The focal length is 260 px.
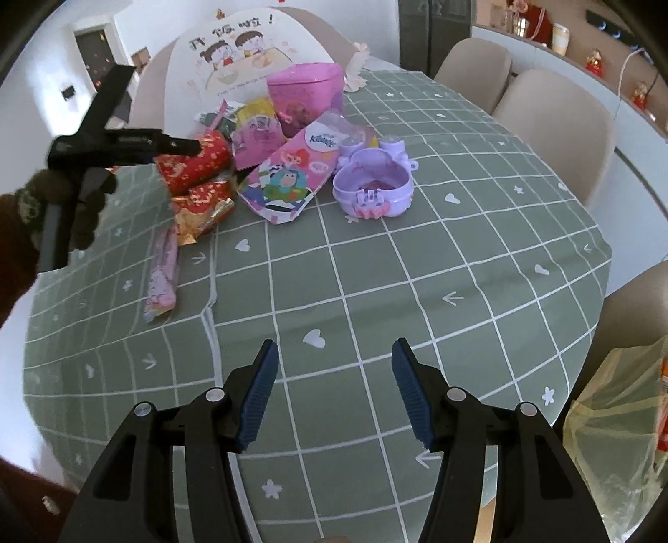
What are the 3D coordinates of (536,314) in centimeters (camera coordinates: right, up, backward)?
(15.6, -2.6, -15.5)

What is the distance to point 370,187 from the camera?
20.5 centimetres

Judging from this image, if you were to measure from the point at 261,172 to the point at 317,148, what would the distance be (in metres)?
0.057

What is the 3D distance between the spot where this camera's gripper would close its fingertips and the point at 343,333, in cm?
3.7

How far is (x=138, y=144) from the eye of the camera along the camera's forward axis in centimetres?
15.2

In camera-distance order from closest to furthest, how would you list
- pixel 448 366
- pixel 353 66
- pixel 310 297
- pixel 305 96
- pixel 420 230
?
pixel 448 366 → pixel 310 297 → pixel 420 230 → pixel 305 96 → pixel 353 66

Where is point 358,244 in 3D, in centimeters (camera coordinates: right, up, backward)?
(1.8, 2.8, -20.2)

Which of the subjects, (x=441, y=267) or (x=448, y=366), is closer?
(x=448, y=366)

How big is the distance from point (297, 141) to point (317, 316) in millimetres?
171

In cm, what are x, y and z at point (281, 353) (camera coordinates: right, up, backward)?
(-3.6, -4.8, -16.3)

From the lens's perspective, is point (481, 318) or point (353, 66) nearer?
point (481, 318)

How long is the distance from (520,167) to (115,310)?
0.497m

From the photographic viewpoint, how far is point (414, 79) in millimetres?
423

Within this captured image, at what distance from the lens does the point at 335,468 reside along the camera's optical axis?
0.406 feet

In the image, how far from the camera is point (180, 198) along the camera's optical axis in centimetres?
22.2

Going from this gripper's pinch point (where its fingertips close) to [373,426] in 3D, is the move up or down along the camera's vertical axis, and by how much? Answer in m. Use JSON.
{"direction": "down", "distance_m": 0.050}

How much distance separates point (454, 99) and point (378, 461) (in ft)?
1.773

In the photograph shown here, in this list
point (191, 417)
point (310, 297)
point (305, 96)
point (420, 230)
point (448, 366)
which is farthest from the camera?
point (305, 96)

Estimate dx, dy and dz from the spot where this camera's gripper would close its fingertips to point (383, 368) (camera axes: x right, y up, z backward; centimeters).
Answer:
(2.8, -1.8, -2.3)

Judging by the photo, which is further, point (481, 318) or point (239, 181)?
point (239, 181)

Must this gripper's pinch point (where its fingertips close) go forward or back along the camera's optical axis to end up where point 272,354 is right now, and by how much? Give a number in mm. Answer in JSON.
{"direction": "back", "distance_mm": 23}

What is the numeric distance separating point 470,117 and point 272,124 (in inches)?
12.15

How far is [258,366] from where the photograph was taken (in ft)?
0.302

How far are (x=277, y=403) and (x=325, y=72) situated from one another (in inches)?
12.09

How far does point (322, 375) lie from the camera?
0.505 feet

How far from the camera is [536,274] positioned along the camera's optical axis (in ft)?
0.563

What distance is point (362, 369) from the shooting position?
6.05 inches
